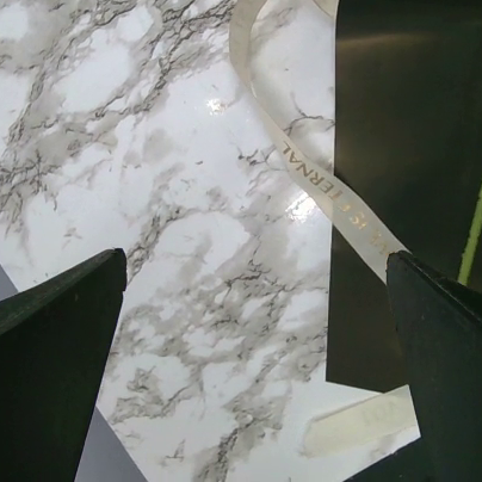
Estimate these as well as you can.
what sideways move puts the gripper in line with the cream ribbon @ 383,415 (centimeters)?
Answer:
It comes to 7.9 centimeters right.
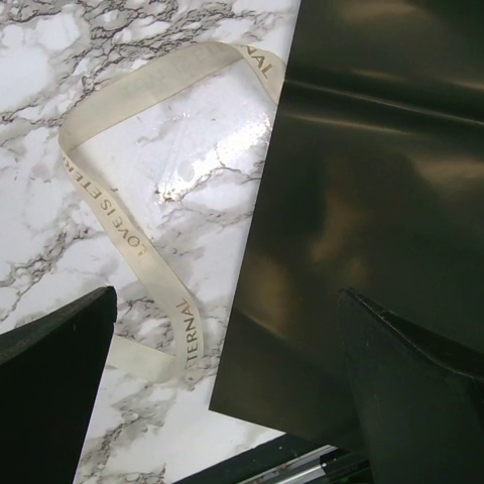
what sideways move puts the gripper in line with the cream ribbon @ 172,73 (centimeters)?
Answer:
It comes to 4.1 centimeters left.
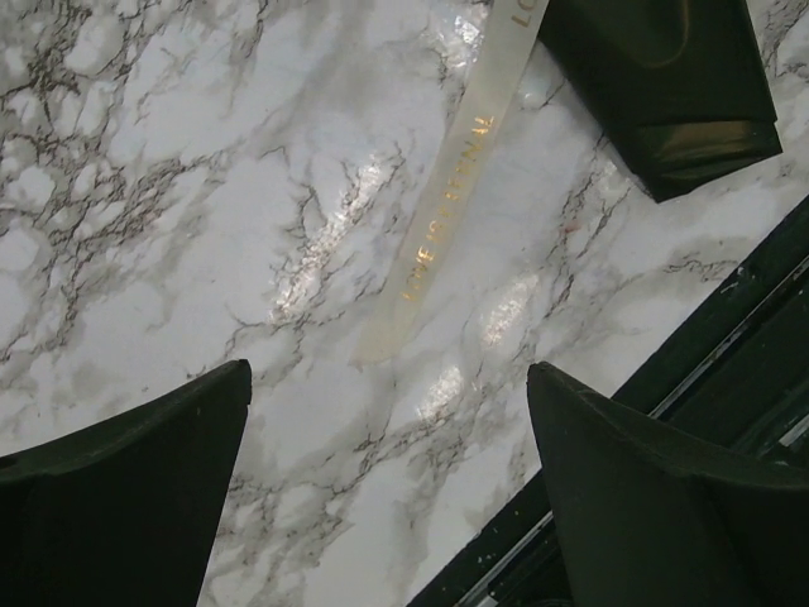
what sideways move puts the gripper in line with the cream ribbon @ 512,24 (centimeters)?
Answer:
It comes to 5.9 centimeters right.
